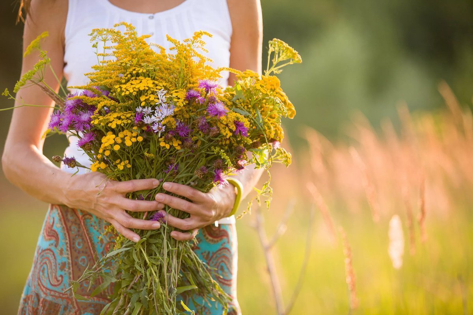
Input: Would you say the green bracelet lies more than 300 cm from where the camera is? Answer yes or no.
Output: No.
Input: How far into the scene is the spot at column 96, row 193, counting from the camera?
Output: About 109.2 cm.
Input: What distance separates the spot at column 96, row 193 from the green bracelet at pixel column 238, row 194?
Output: About 25.3 cm.
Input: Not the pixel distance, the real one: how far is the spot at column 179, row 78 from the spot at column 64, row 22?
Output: About 34.5 cm.
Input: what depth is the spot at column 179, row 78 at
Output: About 104.2 cm.
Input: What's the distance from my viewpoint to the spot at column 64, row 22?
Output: About 125.3 cm.
